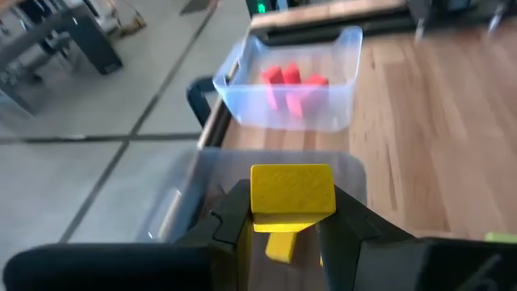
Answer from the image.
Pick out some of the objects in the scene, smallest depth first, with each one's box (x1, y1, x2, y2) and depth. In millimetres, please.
clear plastic bin: [128, 148, 368, 290]; 311 mm
red block: [286, 75, 329, 118]; 342 mm
red block: [262, 65, 284, 110]; 380 mm
red block: [284, 62, 301, 84]; 413 mm
clear plastic bin: [213, 27, 363, 132]; 426 mm

